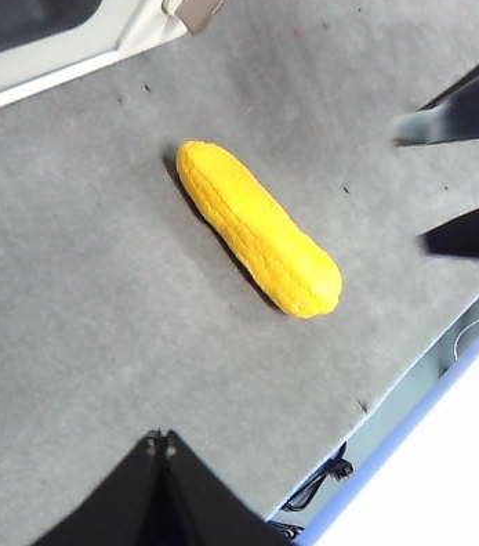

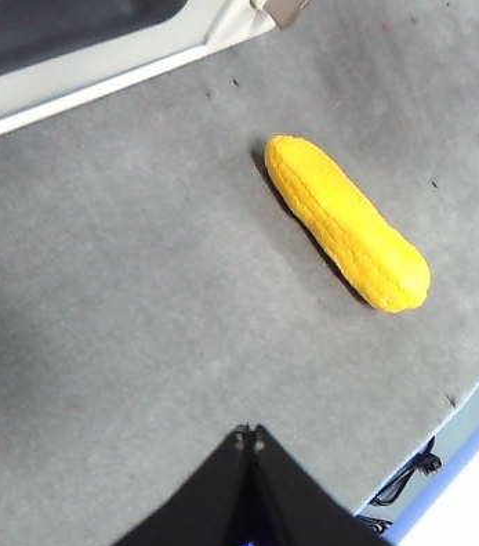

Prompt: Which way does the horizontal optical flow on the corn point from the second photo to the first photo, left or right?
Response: left

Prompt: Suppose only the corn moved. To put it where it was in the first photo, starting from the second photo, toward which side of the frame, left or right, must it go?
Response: left

